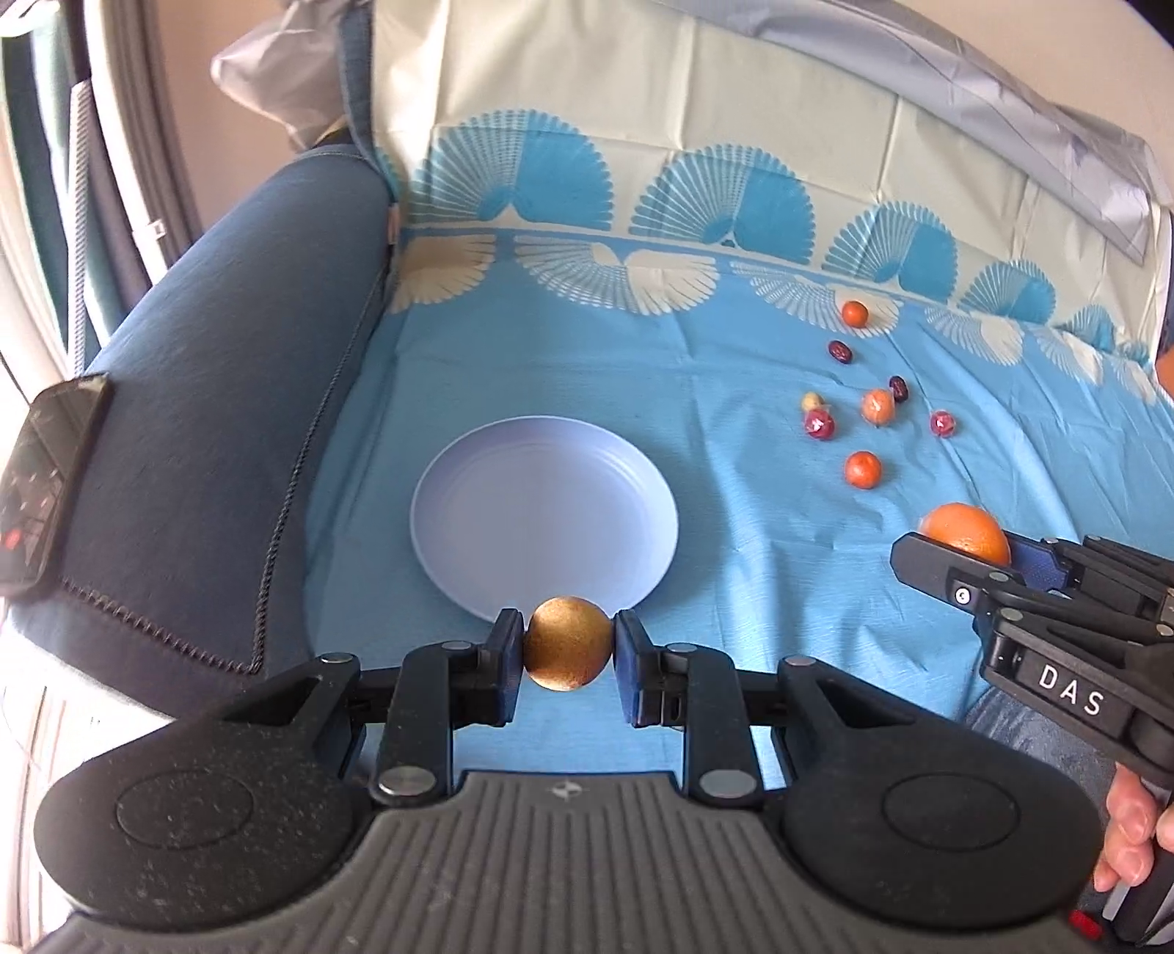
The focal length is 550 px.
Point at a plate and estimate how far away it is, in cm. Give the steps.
Pixel: (527, 511)
Opposite edges: (410, 523), (676, 511)
Size in the image = sqrt((676 - 410)^2 + (523 - 511)^2) = 266 px
True size ≈ 20.0 cm
Depth = focal length * true size / size in the image = 550 * 20.0 / 266 = 41.4 cm
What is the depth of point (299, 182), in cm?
49.8
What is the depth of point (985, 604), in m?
0.126
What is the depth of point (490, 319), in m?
0.592
